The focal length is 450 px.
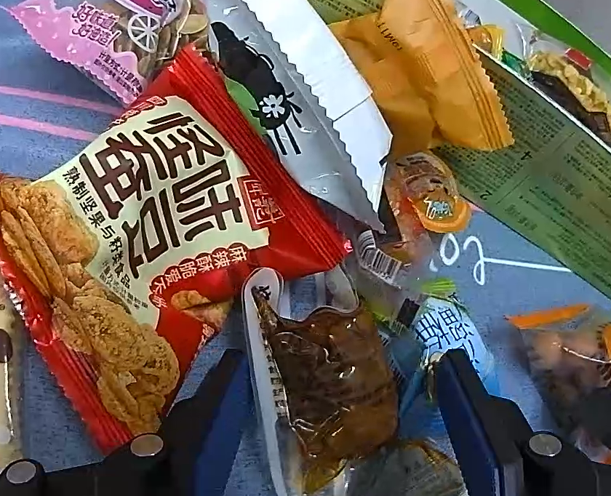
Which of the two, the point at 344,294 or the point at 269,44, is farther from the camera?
the point at 344,294

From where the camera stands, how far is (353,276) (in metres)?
0.132

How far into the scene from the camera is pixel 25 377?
10.4 cm

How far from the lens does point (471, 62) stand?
13.9 cm

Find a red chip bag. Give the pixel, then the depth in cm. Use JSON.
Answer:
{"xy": [148, 241], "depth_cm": 11.1}

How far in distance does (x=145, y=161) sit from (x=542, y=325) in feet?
0.519

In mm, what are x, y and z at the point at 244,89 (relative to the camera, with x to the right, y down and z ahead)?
(-16, -40, 109)

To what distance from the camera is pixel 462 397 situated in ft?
0.310

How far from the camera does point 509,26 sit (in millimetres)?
311

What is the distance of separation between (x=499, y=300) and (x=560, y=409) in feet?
0.187

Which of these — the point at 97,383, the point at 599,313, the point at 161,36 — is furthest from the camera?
the point at 599,313

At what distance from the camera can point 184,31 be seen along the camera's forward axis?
0.154 metres

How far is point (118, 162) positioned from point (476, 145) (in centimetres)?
12.2

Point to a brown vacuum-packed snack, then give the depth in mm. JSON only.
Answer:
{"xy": [337, 379], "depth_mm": 113}

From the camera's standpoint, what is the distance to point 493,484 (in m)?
0.069

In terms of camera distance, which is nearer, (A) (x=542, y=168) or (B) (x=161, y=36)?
(B) (x=161, y=36)

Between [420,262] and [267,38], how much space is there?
0.077 meters

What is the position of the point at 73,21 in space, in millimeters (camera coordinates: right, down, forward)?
(-85, -80, 131)

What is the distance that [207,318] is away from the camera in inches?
5.04
